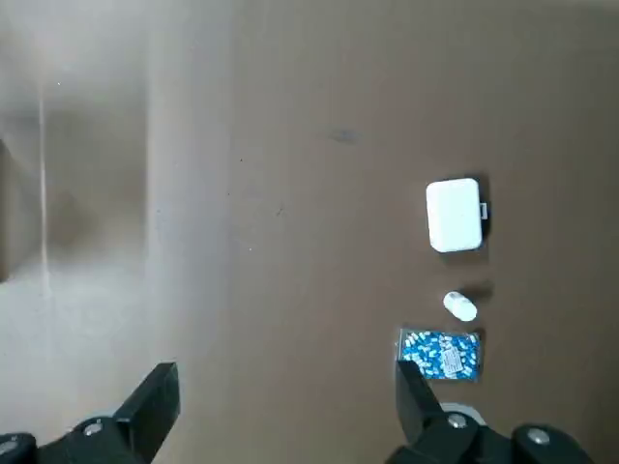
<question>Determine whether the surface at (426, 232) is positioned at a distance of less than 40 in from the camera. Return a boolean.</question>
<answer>true</answer>
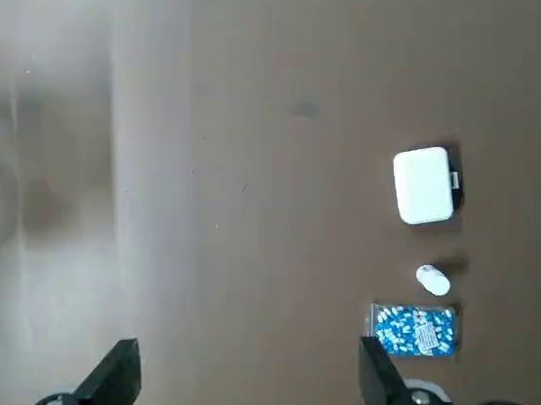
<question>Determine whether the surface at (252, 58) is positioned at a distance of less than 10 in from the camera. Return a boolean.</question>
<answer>false</answer>
